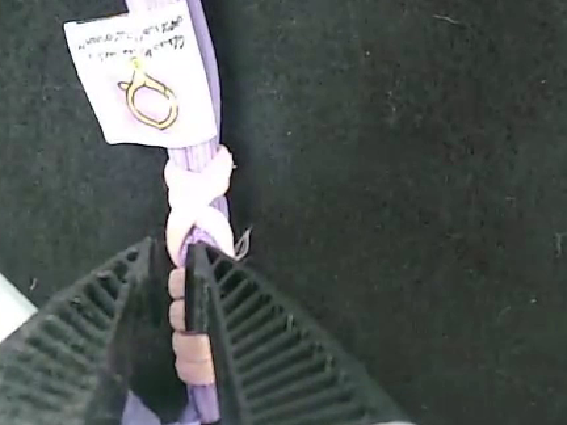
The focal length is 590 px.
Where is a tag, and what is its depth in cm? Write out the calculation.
Position in the image: (139, 67)
Edge pixels: (127, 14), (155, 145)
Apparent size = sqrt((155 - 127)^2 + (145 - 14)^2) = 134 px
True size ≈ 2.8 cm
Depth = focal length * true size / apparent size = 590 * 2.8 / 134 = 12.3 cm
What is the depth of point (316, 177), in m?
0.145
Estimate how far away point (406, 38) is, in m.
0.145
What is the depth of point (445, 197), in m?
0.148
